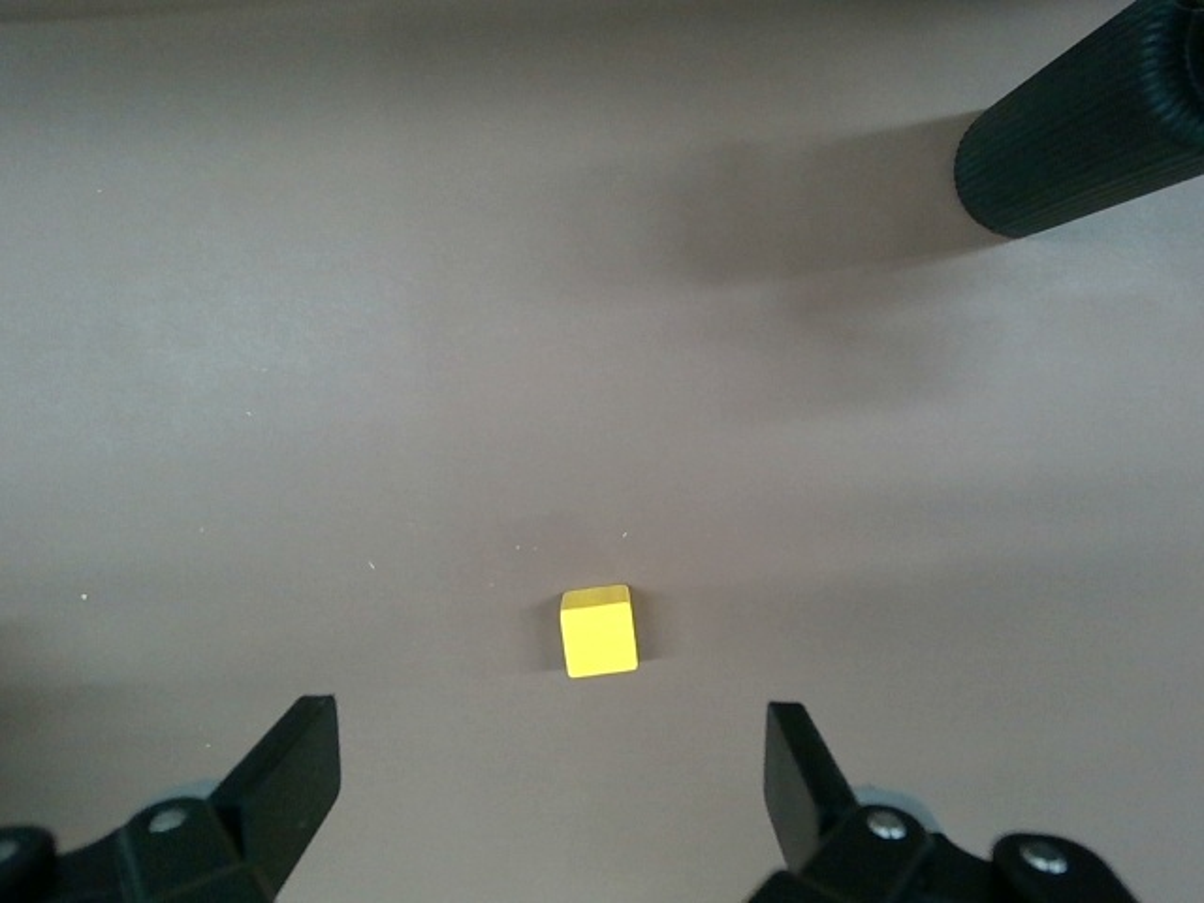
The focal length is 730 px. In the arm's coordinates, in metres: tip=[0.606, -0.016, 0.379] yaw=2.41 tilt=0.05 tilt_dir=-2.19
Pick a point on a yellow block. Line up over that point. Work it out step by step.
Yellow block: at (599, 631)
Spot straight below the gripper: (590, 503)
Error right in the image ≈ 0.005 m
Error up in the image ≈ -0.083 m
Image right, in the arm's axes = (cos(yaw), sin(yaw)) = (cos(2.41), sin(2.41)) = (-0.744, 0.668)
Image up, in the arm's axes = (-sin(yaw), cos(yaw)) = (-0.668, -0.744)
Move = error right × image right + error up × image up = 0.005 × (-0.744, 0.668) + (-0.083) × (-0.668, -0.744) = (0.052, 0.065) m
Goal = tip + move = (0.606, -0.016) + (0.052, 0.065) = (0.658, 0.049) m
Length of the move = √(0.052² + 0.065²) = 0.083 m
Lined up before the move (within 0.02 m)? 0.083 ≥ 0.02, so no
